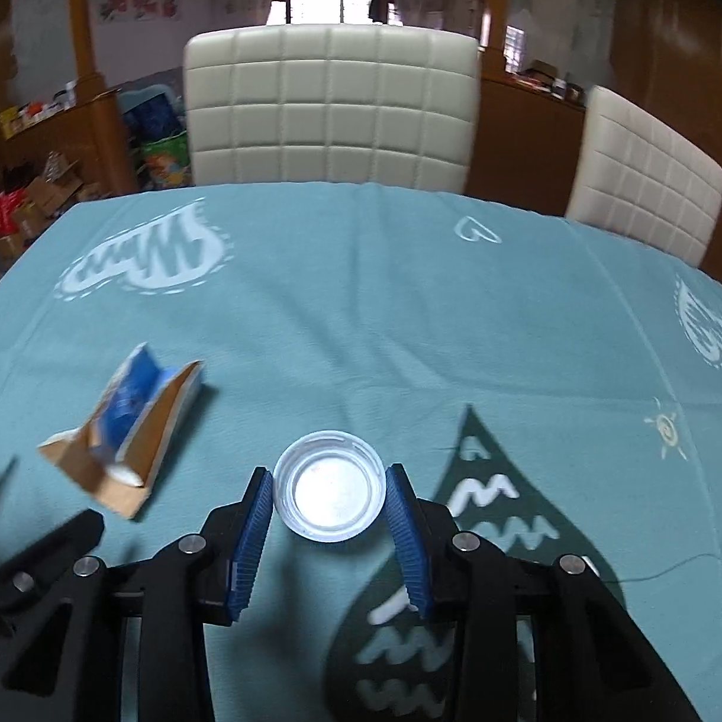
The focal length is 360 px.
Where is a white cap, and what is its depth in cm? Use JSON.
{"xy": [329, 476], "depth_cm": 13.0}
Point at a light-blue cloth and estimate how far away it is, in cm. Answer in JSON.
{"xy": [553, 377], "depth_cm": 19.1}
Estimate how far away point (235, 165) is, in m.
0.435
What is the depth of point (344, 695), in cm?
9.9
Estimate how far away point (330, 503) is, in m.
0.126
